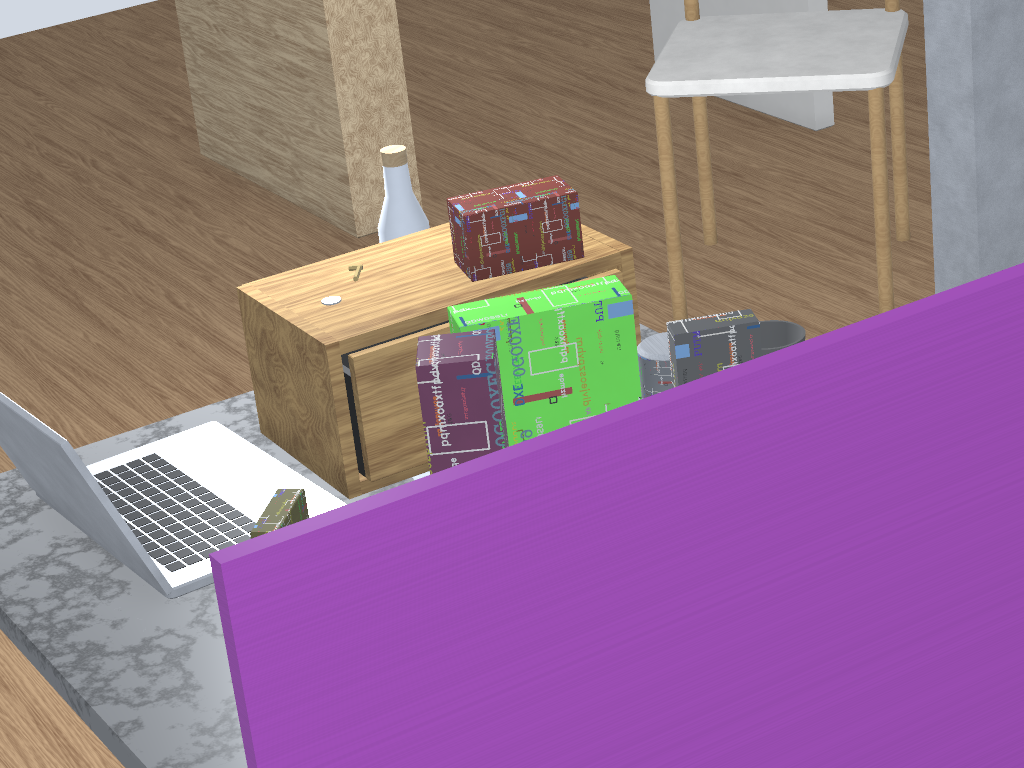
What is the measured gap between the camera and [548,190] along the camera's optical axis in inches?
99.52

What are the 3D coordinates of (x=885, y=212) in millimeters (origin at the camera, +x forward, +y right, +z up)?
(4267, 663, 305)

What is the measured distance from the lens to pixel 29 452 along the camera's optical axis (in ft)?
7.827

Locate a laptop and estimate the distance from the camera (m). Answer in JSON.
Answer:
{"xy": [157, 494], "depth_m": 2.500}

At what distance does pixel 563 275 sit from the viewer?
8.268 ft

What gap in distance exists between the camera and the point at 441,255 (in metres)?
2.596

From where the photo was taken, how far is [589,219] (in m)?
4.989

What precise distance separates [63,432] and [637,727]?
2544 millimetres

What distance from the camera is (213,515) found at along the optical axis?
244.0 cm

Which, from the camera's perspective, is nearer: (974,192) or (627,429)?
(627,429)

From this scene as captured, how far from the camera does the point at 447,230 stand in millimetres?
2666

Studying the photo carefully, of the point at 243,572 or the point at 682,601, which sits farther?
the point at 682,601

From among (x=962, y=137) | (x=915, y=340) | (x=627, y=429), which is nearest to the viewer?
(x=627, y=429)

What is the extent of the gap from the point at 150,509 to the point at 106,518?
0.192m

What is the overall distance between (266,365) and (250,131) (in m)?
2.874

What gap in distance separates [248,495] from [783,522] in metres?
0.738

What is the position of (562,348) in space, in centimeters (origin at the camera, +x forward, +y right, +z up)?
(230.3, 4.8, 3.4)

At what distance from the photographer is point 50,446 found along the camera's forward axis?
88.47 inches
